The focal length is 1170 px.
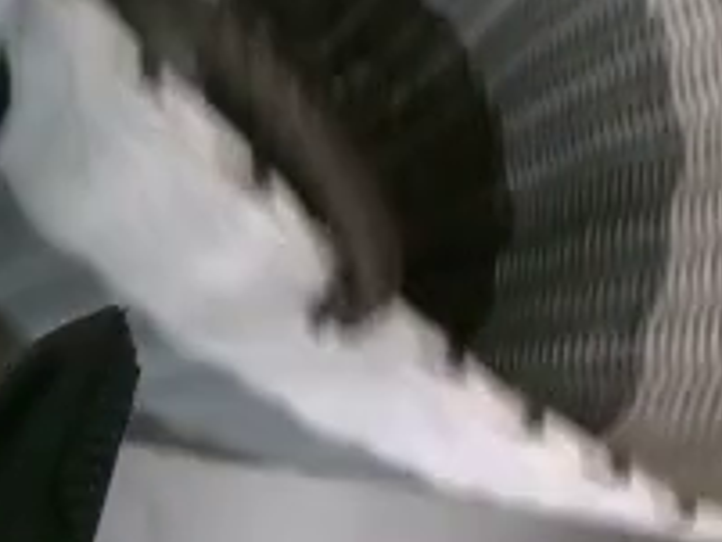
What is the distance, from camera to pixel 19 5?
0.305 meters

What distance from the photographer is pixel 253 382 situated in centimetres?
45.2

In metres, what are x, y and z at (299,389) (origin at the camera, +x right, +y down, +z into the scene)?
(-0.022, 0.044, 0.434)

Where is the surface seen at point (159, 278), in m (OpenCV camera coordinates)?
(-0.066, 0.003, 0.398)

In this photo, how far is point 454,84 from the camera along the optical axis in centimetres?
73.0

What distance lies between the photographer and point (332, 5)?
2.393 ft

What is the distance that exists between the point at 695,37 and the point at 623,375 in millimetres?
171

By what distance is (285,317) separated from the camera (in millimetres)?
367

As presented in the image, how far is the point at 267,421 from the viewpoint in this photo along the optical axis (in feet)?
1.654

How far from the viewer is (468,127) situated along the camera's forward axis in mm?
732

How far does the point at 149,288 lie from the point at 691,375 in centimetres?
26.3

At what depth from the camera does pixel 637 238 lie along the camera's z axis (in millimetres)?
601

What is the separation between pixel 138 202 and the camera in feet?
1.168

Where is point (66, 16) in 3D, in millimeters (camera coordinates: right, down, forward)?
(-72, -63, 305)
